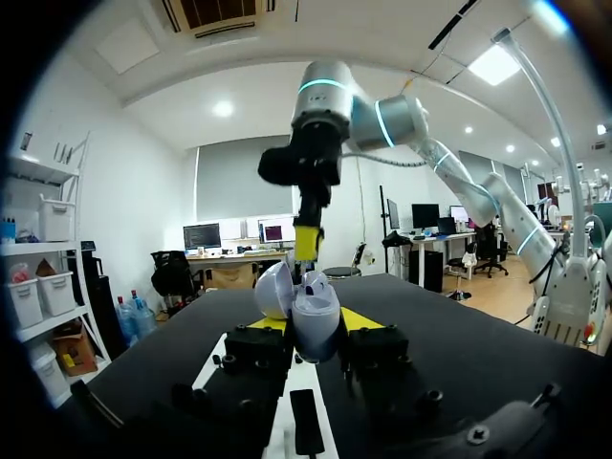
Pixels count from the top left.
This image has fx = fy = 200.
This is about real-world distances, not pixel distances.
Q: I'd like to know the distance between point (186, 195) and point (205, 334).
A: It comes to 3.12 m.
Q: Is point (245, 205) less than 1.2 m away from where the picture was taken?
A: no
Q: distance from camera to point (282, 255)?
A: Depth: 2.24 m.
